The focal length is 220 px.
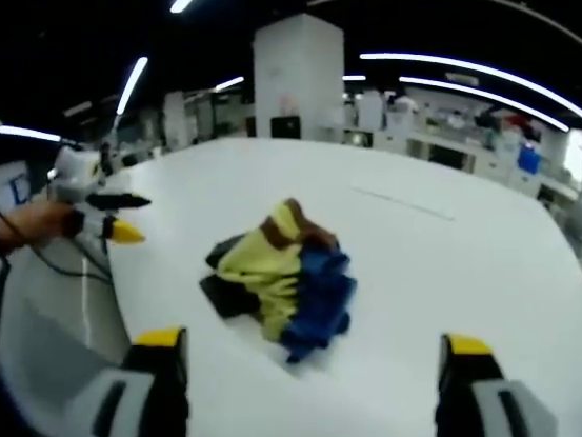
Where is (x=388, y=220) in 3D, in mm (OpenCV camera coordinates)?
(195, 3, 411)

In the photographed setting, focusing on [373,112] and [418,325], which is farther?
[373,112]

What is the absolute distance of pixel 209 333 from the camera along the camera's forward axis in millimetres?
209

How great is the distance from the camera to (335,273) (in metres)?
0.249

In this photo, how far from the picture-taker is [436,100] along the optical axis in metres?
4.671

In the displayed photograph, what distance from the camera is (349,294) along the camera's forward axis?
23.9cm

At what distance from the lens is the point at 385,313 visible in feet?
0.720

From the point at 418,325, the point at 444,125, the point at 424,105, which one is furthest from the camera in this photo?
the point at 424,105

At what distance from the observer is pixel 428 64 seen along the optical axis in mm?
3872

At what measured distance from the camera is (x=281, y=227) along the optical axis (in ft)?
0.776

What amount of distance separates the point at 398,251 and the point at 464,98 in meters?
6.956

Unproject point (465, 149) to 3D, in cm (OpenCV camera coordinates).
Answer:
(182.4, -78.0, 171.9)

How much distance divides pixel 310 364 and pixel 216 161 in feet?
3.219

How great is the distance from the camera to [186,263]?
1.054 feet

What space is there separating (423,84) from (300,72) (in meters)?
4.671

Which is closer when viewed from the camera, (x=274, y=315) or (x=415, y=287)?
(x=274, y=315)

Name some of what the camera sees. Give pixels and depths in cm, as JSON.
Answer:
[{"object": "garment", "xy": [279, 275], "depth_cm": 22.3}]

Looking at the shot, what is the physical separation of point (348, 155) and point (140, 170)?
4.003ft
